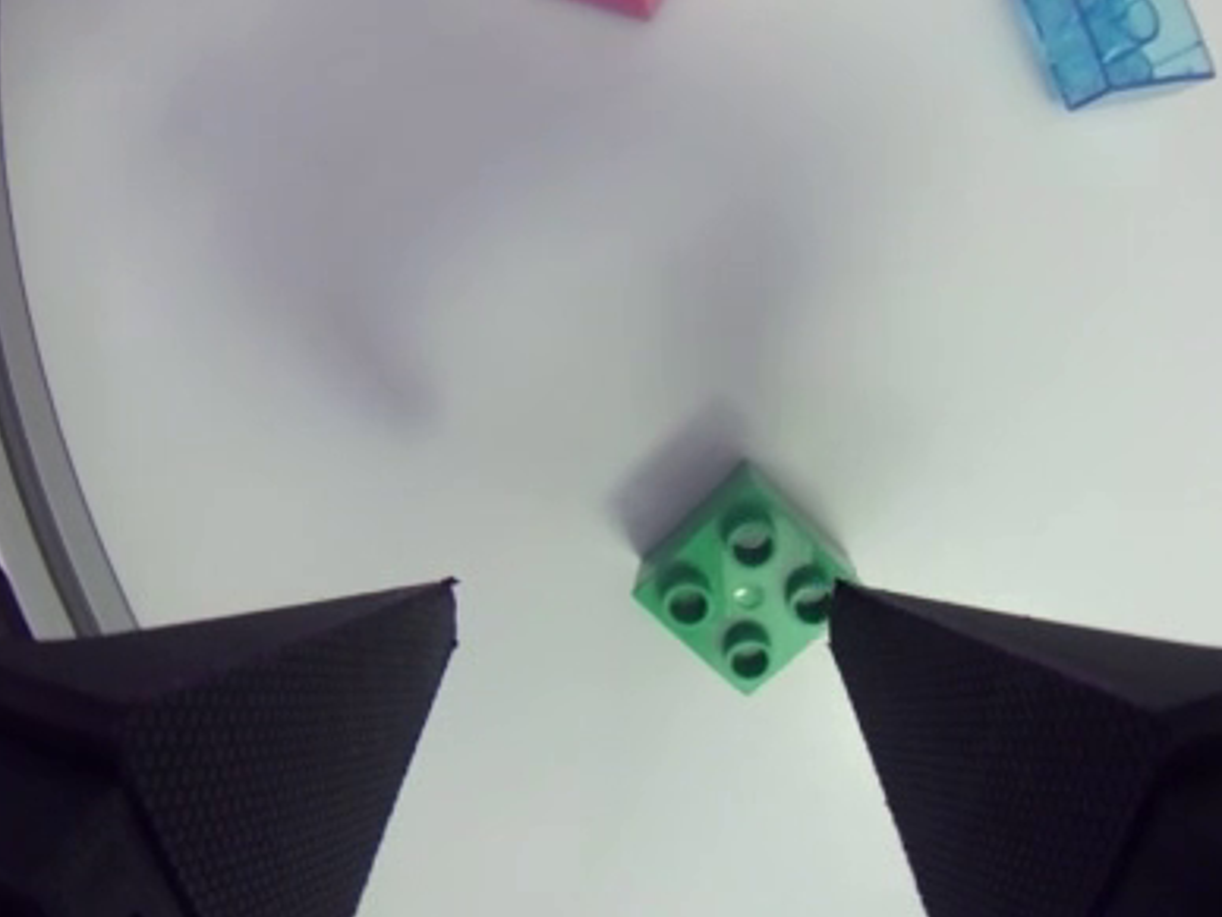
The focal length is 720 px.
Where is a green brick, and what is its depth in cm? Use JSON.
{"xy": [738, 575], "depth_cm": 12.3}
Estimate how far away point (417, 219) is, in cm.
14.2
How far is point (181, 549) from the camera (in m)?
0.162
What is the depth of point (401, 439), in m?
0.150
